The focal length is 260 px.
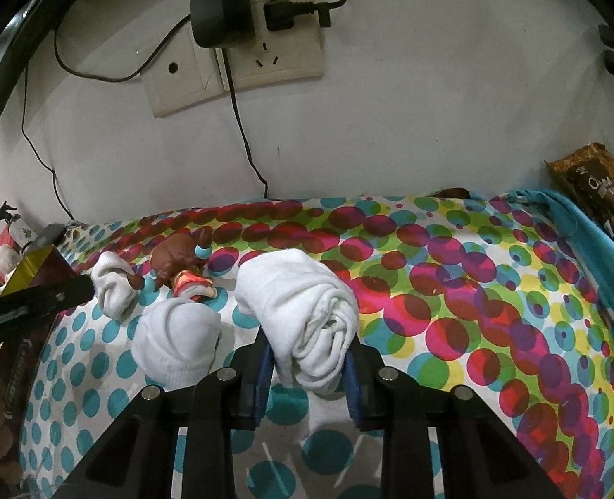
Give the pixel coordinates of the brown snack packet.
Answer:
(597, 195)

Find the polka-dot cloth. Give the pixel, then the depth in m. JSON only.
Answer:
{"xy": [493, 311], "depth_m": 0.129}

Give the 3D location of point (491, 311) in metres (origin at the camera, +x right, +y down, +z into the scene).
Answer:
(0.119, 0.039, 0.129)

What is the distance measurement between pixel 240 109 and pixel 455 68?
0.19m

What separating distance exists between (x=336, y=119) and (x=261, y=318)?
174 mm

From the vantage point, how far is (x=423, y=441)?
45 millimetres

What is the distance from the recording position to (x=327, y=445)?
3.76 inches

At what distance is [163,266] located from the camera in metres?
0.16

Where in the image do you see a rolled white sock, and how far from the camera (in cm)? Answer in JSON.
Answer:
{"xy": [303, 311], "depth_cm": 9.2}

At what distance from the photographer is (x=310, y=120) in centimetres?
19.8

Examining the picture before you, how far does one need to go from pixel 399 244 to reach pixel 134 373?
0.22 metres

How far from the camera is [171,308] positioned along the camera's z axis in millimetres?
115

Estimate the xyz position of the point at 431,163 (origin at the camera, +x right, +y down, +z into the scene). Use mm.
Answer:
(115, -81, 208)

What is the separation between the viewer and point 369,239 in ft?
0.63

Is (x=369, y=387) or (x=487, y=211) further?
(x=487, y=211)

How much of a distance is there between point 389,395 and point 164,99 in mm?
277

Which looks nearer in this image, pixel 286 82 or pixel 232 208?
pixel 286 82

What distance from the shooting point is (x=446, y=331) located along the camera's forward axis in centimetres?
12.8

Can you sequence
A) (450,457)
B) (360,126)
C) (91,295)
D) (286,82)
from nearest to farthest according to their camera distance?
1. (450,457)
2. (91,295)
3. (286,82)
4. (360,126)

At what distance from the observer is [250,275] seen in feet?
0.36
